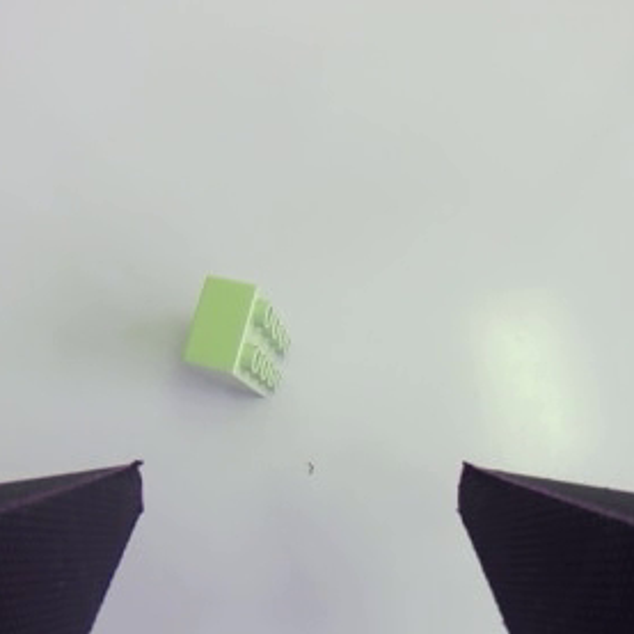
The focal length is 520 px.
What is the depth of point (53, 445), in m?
0.23
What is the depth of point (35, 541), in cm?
7.3
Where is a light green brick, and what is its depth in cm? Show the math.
Pixel: (239, 346)
Edge pixels: (227, 376), (256, 289)
Apparent size = √((256 − 227)² + (376 − 289)²) = 92 px
Physical size ≈ 3.0 cm
Distance = focal length × physical size / apparent size = 520 × 3.0 / 92 = 17.0 cm
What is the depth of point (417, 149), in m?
0.25
